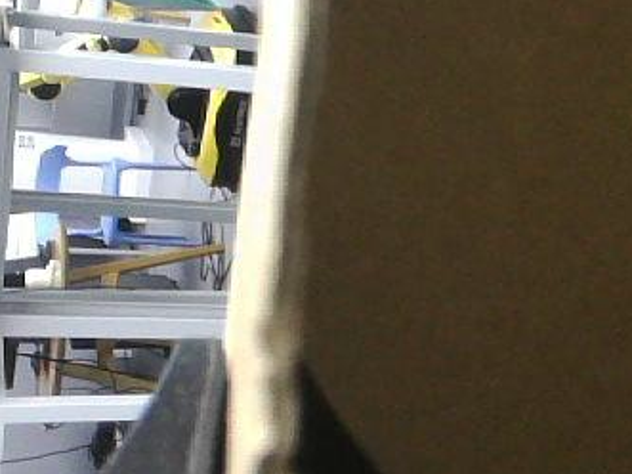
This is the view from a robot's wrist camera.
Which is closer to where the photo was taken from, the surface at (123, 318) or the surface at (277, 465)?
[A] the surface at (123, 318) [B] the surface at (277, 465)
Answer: [B]
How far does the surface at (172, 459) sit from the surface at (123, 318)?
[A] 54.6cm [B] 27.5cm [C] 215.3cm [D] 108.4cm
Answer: [C]
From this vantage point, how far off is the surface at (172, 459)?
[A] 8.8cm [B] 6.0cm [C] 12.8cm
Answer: [A]
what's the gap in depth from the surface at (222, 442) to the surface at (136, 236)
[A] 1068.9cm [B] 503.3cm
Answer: [B]
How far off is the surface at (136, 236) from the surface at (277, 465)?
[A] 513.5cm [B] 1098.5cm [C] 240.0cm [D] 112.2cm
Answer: [A]
